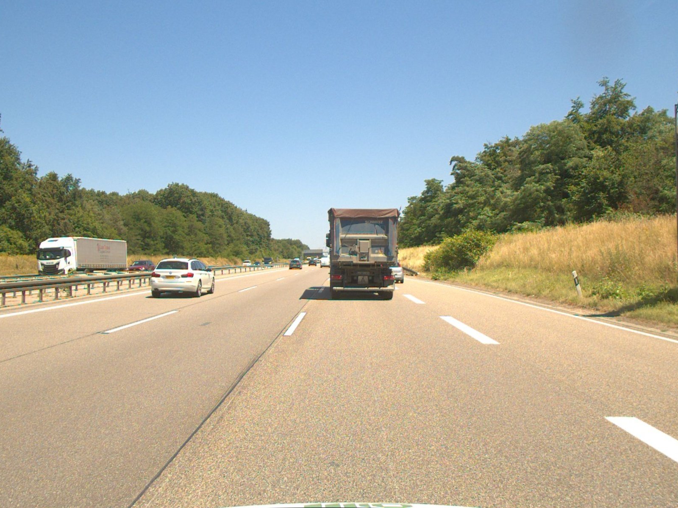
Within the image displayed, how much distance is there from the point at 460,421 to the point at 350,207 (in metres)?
21.3

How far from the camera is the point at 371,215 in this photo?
24544 mm

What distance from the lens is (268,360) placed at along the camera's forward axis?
10580 mm

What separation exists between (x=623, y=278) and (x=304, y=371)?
17.1 meters

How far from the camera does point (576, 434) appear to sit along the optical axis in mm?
6134

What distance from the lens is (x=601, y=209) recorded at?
48.4m

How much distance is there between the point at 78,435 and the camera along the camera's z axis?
5967 millimetres

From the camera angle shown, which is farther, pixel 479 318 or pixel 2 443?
pixel 479 318

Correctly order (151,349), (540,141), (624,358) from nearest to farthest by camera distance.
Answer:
(624,358) → (151,349) → (540,141)

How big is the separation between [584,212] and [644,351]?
41319 mm

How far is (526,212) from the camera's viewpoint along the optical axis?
75607 mm

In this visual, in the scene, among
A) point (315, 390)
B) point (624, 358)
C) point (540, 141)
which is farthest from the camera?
point (540, 141)

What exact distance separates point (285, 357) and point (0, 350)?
16.1 ft

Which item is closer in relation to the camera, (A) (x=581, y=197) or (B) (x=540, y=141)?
(A) (x=581, y=197)

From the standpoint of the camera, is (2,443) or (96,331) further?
(96,331)

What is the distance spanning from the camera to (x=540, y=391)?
8.14 meters

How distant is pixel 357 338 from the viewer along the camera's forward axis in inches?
527

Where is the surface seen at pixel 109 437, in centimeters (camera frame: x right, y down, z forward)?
(-199, 152, 589)

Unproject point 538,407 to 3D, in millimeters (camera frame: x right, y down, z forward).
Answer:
(2113, 1547, 7316)

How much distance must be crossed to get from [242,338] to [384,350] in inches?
122

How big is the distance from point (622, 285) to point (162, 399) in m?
17.7

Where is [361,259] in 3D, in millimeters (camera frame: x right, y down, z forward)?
(815, 174, 24561)

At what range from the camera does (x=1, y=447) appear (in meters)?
5.61
